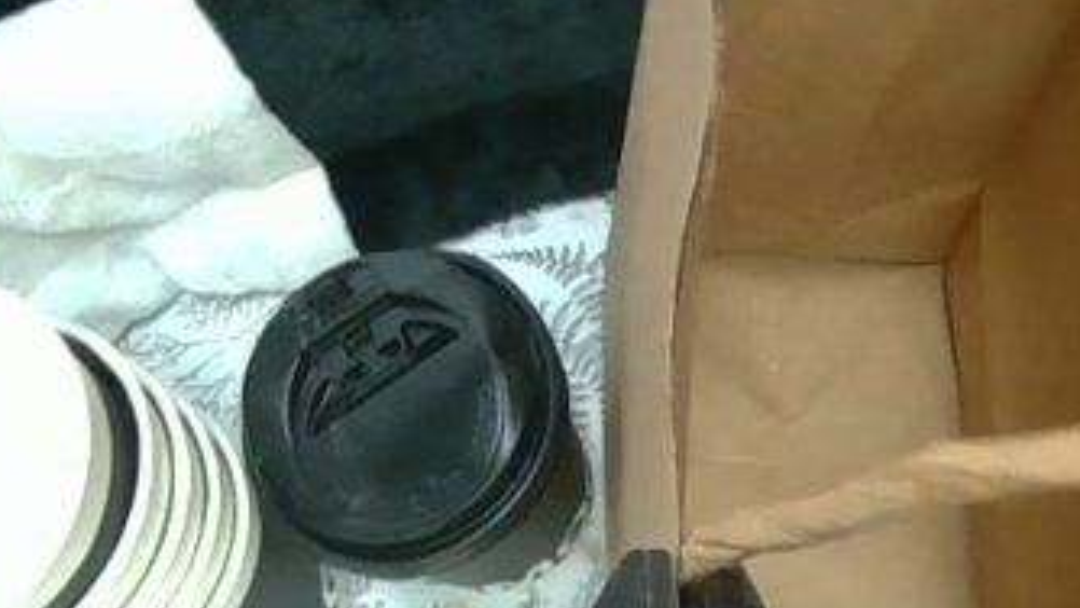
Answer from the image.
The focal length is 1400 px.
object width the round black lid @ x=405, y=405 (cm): 8.7
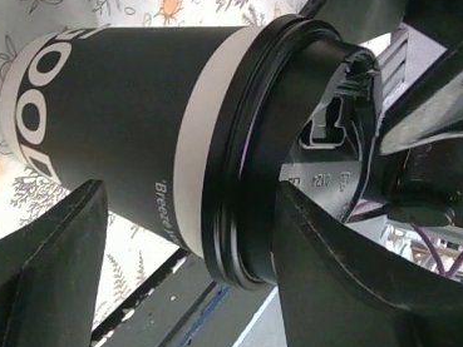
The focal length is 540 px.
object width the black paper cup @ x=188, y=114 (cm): 7.0
